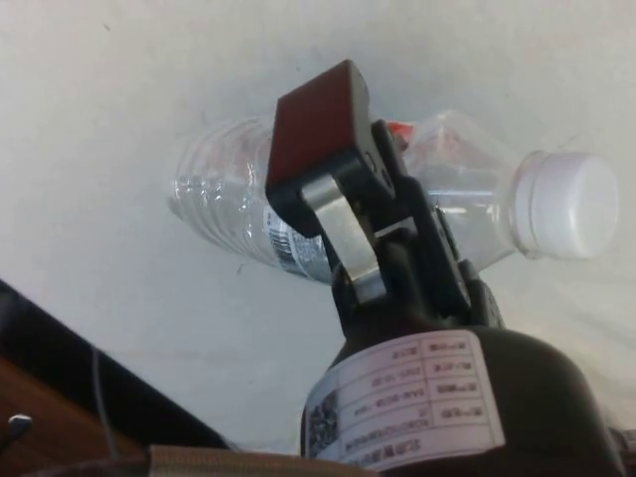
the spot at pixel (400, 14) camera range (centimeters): 37.3
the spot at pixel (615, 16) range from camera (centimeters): 36.5
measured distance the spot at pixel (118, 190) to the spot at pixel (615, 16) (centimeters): 38.1
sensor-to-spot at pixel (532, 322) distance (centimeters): 60.0
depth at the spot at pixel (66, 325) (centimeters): 65.9
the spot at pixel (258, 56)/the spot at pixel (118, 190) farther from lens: spot at pixel (118, 190)
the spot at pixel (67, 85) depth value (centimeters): 42.8
